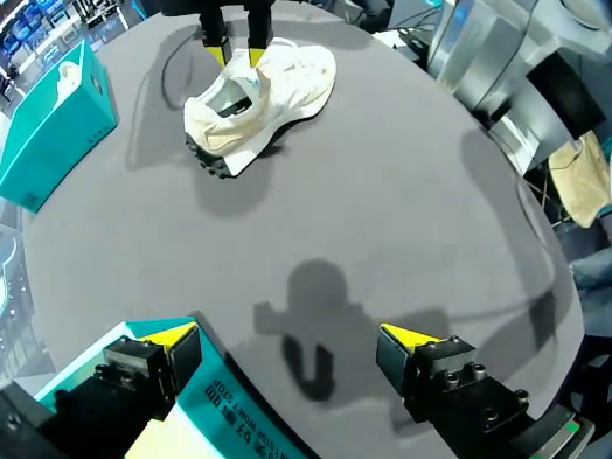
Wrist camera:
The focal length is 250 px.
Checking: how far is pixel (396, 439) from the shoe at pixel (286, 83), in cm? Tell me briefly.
About 51.2 cm apart.
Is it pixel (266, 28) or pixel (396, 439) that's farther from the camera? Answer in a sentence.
I think pixel (396, 439).
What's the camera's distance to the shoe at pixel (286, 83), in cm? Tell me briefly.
Close to 28.9 cm.
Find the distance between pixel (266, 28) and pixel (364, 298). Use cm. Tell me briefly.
approx 32.9 cm
